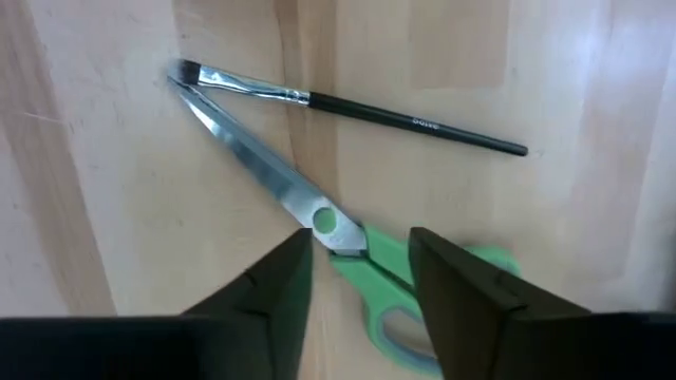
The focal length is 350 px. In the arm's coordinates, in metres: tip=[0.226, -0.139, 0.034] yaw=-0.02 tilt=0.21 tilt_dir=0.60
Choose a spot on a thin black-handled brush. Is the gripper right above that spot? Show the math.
Thin black-handled brush: at (191, 73)
Going straight down, the gripper lands at: (342, 205)
Error right in the image ≈ -0.058 m
Error up in the image ≈ 0.055 m
Image right, in the arm's axes = (cos(yaw), sin(yaw)) = (cos(-0.02), sin(-0.02)) = (1.000, -0.020)
Image up, in the arm's axes = (-sin(yaw), cos(yaw)) = (0.020, 1.000)
Move = error right × image right + error up × image up = -0.058 × (1.000, -0.020) + 0.055 × (0.020, 1.000) = (-0.057, 0.056) m
Goal = tip + move = (0.226, -0.139) + (-0.057, 0.056) = (0.169, -0.083) m
Distance to move = √((-0.057)² + 0.056²) = 0.080 m
Lined up (within 0.02 m)? 0.080 ≥ 0.02, so no
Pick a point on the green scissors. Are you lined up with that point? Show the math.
Green scissors: at (370, 254)
Going straight down, the gripper lands at: (342, 205)
Error right in the image ≈ 0.012 m
Error up in the image ≈ -0.023 m
Image right, in the arm's axes = (cos(yaw), sin(yaw)) = (cos(-0.02), sin(-0.02)) = (1.000, -0.020)
Image up, in the arm's axes = (-sin(yaw), cos(yaw)) = (0.020, 1.000)
Move = error right × image right + error up × image up = 0.012 × (1.000, -0.020) + (-0.023) × (0.020, 1.000) = (0.012, -0.023) m
Goal = tip + move = (0.226, -0.139) + (0.012, -0.023) = (0.238, -0.162) m
Distance to move = √(0.012² + (-0.023)²) = 0.026 m
Lined up (within 0.02 m)? 0.026 ≥ 0.02, so no
